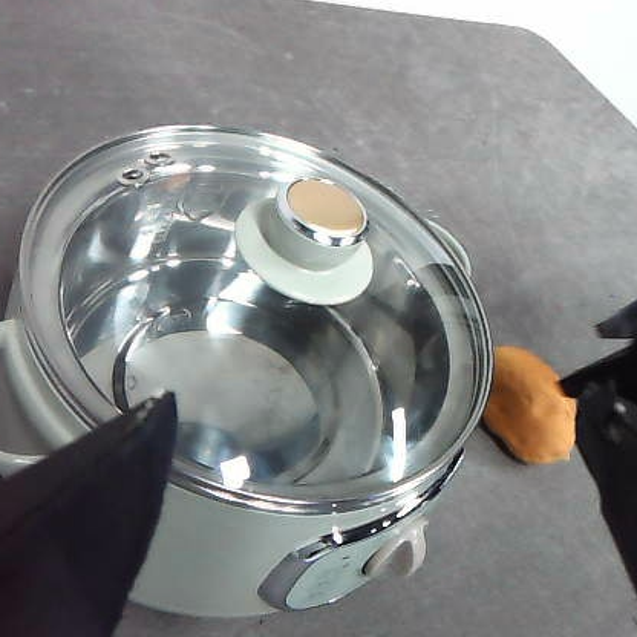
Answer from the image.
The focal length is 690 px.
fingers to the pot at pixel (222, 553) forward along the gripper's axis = 12.1 centimetres.
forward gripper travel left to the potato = 31.0 centimetres.
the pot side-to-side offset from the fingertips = 6.6 centimetres left.
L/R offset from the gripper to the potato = 11.0 centimetres right.
